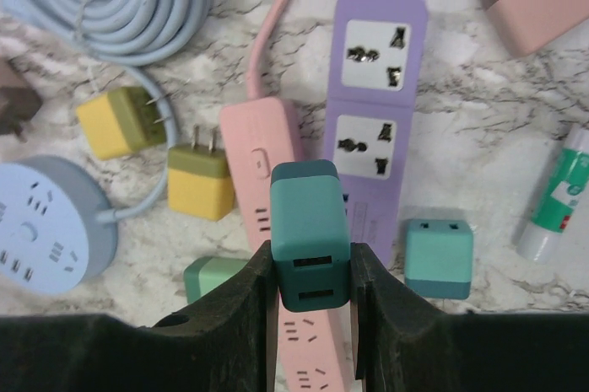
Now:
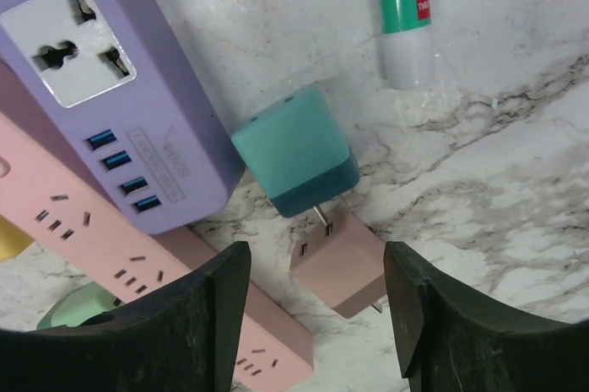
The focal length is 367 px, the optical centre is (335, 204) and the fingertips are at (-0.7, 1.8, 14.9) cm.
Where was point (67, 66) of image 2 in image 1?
[355, 154]
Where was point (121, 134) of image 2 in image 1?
[352, 201]
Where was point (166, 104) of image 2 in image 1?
[391, 200]
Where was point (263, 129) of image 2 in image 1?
[430, 237]
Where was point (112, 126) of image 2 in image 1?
[351, 194]
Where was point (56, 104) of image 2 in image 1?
[335, 168]
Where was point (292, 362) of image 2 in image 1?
[336, 390]
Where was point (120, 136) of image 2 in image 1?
[350, 201]
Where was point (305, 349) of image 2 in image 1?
[348, 386]
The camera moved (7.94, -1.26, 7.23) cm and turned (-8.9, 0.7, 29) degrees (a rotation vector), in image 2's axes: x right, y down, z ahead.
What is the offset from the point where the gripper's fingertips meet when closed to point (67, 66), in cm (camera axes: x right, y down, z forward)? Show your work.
In image 1: (355, 154)
Lens distortion: small
Corrected for the turn = (355, 154) rotated by (8.9, -0.7, -29) degrees = (309, 94)
Disparity in x = 309 - 67 = 242 px
Pixels from centre = 309 - 335 = -26 px
Depth = (focal length * move right - pixels from centre * move ahead) / disparity = (367 * 7.94 - (-26) * 7.23) / 242 = (2913.98 - (-187.98)) / 242 = 3101.96 / 242 = 12.8 cm
Right of the camera ~ -9.5 cm
Down from the camera ~ -4.9 cm
From the fingertips = (right, down, depth) - fingertips = (-9.5, -4.9, 12.8) - (-0.7, 1.8, 14.9) = (-8.8, -6.7, -2.1) cm
Between the fingers? no
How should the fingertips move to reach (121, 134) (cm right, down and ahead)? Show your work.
In image 1: (352, 201)
Lens distortion: small
Corrected for the turn = (352, 201) rotated by (8.9, -0.7, -29) degrees = (330, 139)
Disparity in x = 330 - 121 = 209 px
Pixels from centre = 330 - 335 = -5 px
Depth = (focal length * move right - pixels from centre * move ahead) / disparity = (367 * 7.94 - (-5) * 7.23) / 209 = (2913.98 - (-36.15)) / 209 = 2950.13 / 209 = 14.1 cm
Right of the camera = (x - centre x) * depth / focal length = (121 - 335) * 14.1 / 367 = -8.2 cm
Down from the camera = (y - centre y) * depth / focal length = (134 - 204) * 14.1 / 367 = -2.7 cm
From the fingertips = (right, down, depth) - fingertips = (-8.2, -2.7, 14.1) - (-0.7, 1.8, 14.9) = (-7.5, -4.5, -0.8) cm
Between the fingers? no
